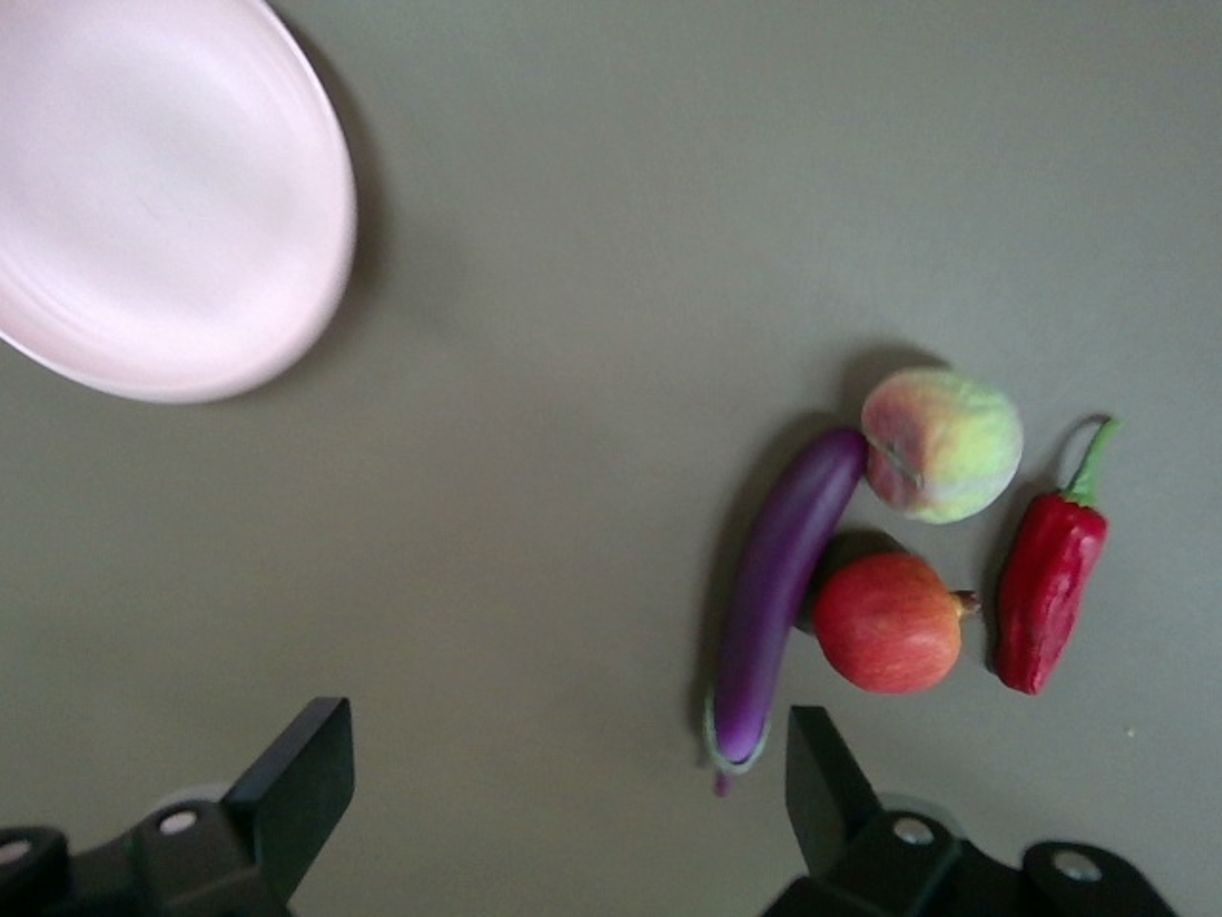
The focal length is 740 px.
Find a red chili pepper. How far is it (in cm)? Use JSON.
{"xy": [1062, 533], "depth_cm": 39.6}
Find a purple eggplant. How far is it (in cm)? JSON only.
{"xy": [795, 524], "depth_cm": 38.5}
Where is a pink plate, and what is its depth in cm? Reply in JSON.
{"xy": [180, 199], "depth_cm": 34.2}
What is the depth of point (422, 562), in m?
0.43
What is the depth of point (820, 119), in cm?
34.8
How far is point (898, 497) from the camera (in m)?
0.37
